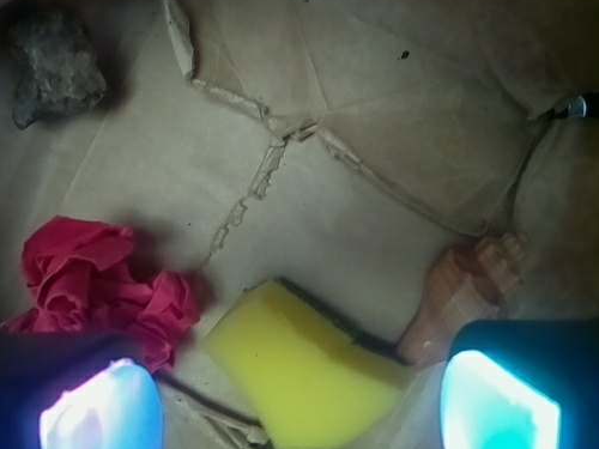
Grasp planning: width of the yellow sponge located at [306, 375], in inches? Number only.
2.2
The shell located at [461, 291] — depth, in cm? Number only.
12.9
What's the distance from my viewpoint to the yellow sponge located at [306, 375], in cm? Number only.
12.0
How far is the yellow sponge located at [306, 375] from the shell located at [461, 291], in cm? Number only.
5.8
